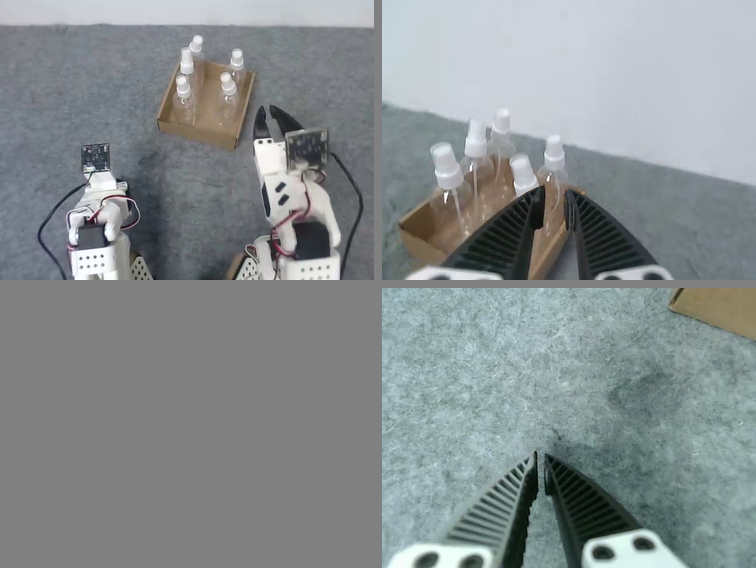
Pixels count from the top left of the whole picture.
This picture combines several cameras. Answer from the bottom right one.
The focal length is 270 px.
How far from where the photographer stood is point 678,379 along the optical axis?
0.170m

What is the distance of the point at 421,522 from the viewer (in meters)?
0.164

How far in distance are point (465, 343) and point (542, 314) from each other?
54 millimetres

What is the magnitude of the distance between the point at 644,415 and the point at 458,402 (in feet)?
0.393

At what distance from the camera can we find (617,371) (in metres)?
0.172

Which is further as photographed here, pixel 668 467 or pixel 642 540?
pixel 668 467

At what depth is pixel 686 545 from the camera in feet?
0.530

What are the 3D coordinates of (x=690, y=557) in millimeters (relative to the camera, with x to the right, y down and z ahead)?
(77, 79, 161)

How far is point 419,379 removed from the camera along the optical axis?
0.174 meters

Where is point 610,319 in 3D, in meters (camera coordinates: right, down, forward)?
(0.031, -0.071, 0.175)

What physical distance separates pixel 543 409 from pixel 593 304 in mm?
77

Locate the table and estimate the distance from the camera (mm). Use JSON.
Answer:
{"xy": [470, 375], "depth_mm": 174}

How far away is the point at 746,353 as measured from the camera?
6.74 inches

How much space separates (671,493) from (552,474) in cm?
8.7

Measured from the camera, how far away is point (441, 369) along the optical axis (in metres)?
0.175

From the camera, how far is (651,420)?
16.7 cm

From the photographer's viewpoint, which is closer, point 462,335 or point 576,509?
point 576,509
